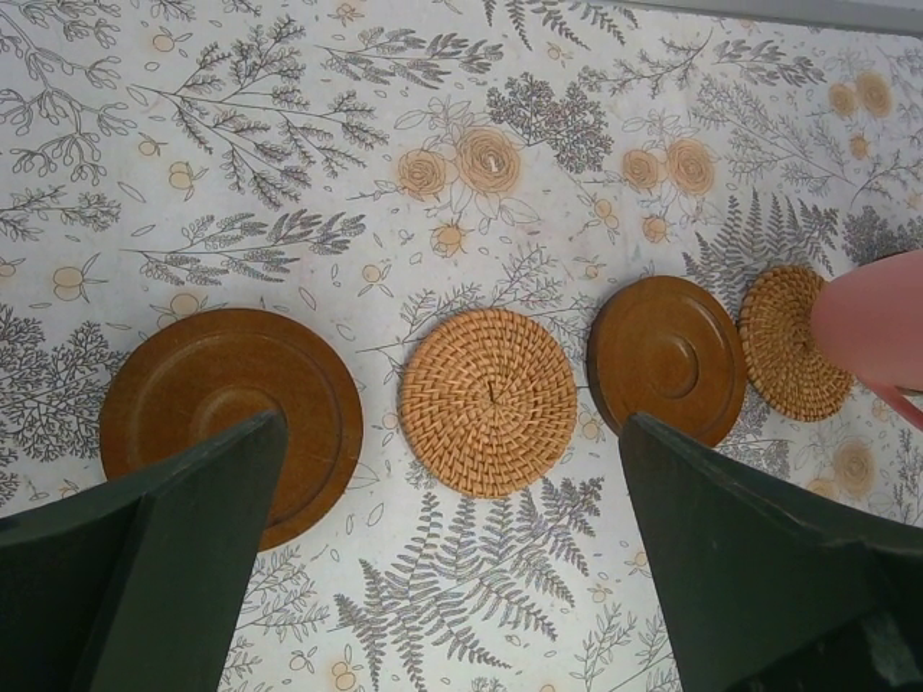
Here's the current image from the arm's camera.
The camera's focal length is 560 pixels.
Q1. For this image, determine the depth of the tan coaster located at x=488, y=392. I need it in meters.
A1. Close to 0.295 m.

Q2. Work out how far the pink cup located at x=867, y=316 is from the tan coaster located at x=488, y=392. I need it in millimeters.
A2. The distance is about 212 mm.

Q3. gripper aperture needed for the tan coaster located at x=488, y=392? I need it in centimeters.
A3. 9.7 cm or so.

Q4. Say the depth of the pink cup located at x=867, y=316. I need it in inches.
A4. It's roughly 11.9 in from the lens.

